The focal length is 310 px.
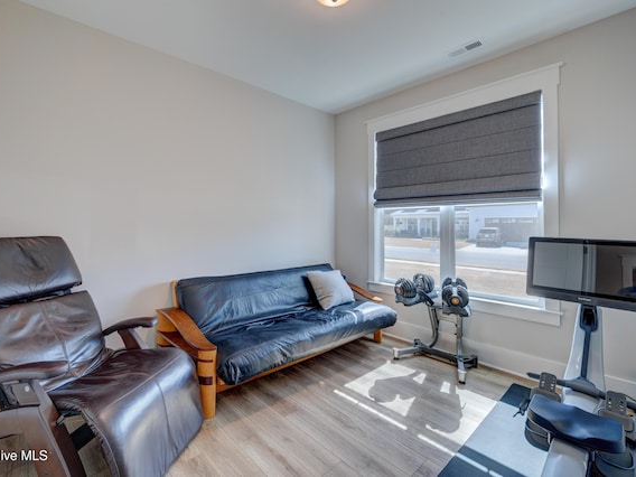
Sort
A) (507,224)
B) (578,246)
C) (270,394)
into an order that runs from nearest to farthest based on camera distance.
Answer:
(578,246), (270,394), (507,224)

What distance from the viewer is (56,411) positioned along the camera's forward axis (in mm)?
1398

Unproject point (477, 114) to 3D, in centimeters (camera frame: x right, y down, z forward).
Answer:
(146, -114, 291)

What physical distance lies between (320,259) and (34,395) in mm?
3014

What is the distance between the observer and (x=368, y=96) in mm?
3602

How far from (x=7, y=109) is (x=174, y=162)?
3.57 ft

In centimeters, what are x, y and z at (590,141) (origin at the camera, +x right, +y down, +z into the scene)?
(204, -73, 241)

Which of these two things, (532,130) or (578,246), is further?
(532,130)

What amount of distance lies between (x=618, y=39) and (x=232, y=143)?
315 cm

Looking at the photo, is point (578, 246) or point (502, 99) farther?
point (502, 99)

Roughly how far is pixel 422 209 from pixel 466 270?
2.52ft

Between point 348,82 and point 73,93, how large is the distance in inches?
94.4

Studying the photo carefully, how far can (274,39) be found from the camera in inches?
96.2

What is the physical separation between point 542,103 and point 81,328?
12.5ft

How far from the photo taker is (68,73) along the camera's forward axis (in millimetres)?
2181

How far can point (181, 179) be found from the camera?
277cm

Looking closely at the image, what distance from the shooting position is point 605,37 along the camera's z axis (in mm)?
2342

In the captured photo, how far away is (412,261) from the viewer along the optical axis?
356cm

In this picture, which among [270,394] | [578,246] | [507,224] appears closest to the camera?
[578,246]

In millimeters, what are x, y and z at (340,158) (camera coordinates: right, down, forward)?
(294, -1060, 4114)

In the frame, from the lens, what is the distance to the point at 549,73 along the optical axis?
256cm

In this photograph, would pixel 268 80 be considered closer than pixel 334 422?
No

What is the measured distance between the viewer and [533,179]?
2609mm
